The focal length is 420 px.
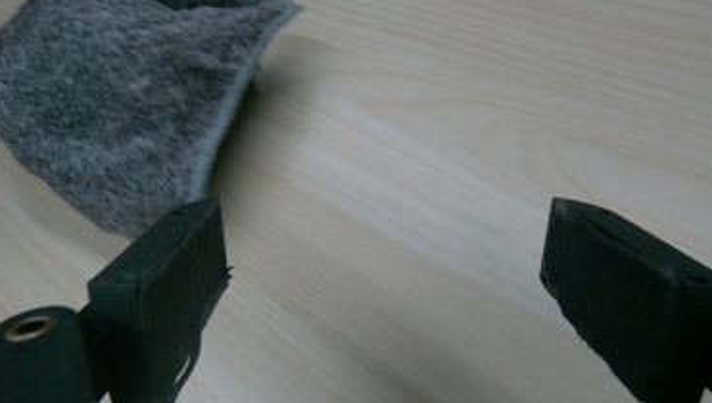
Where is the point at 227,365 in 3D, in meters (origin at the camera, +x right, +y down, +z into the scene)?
(-0.046, 0.058, 0.148)

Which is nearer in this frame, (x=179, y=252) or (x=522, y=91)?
(x=179, y=252)

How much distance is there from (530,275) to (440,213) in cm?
3.9

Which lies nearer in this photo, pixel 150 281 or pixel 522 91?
pixel 150 281

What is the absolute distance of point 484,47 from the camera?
209 mm

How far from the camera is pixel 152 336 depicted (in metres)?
0.066

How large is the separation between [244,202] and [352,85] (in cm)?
8.0

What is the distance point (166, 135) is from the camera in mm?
166

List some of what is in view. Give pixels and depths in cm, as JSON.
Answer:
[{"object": "cloth", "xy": [119, 96], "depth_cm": 16.6}]

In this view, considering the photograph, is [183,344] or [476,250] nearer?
[183,344]

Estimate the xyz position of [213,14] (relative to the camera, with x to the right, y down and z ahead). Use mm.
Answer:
(-63, -83, 181)

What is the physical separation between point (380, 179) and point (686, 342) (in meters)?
0.124

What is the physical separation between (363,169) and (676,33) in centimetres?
16.3

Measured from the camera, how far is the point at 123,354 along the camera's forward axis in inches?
2.55

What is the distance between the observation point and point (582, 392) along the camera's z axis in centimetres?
13.0

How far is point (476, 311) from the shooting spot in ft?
0.478

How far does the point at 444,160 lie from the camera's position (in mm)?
179

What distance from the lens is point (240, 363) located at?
0.147m
